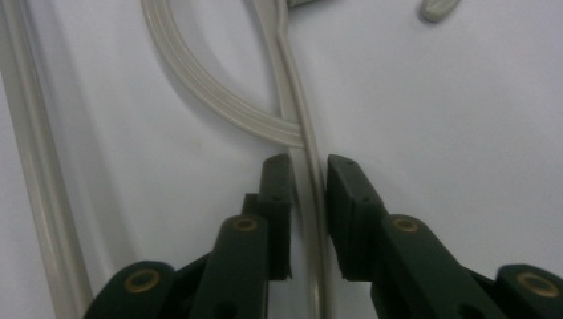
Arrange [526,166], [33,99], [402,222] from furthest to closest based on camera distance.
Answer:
1. [526,166]
2. [33,99]
3. [402,222]

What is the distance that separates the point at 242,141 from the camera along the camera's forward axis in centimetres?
9.6

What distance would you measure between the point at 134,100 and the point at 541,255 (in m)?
0.165

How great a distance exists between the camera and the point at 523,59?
0.399ft

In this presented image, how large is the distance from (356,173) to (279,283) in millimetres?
42

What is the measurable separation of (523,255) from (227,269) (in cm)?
11.9

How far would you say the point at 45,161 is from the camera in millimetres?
93

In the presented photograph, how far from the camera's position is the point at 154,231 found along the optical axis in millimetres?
111

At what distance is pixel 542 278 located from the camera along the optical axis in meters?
0.055

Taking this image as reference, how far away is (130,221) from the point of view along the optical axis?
0.111 meters

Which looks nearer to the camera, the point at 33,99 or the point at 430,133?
the point at 33,99

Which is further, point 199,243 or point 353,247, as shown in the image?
point 199,243

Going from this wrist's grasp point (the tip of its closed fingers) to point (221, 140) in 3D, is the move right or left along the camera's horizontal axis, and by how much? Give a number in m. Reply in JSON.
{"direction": "left", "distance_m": 0.029}

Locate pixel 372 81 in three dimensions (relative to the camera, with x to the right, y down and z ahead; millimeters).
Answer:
(38, -32, 120)

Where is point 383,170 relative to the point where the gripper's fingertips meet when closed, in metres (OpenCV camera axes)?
(0.032, -0.002, 0.002)

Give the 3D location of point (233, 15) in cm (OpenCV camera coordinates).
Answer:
(-2.0, -6.2, 12.3)

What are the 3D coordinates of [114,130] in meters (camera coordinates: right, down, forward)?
(-0.066, -0.011, 0.115)

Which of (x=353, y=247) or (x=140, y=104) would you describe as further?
(x=140, y=104)

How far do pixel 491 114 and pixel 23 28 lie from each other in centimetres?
17.9

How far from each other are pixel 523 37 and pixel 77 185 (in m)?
0.194

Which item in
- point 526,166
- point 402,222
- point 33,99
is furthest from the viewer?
point 526,166

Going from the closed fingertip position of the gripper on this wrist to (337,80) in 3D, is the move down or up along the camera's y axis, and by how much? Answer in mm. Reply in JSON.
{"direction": "up", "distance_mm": 39}

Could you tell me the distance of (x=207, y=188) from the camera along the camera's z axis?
113 mm

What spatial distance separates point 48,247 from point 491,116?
0.553ft

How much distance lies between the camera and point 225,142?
0.315 feet

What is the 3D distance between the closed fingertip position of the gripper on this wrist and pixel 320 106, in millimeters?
29

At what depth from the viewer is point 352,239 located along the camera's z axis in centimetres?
7.2
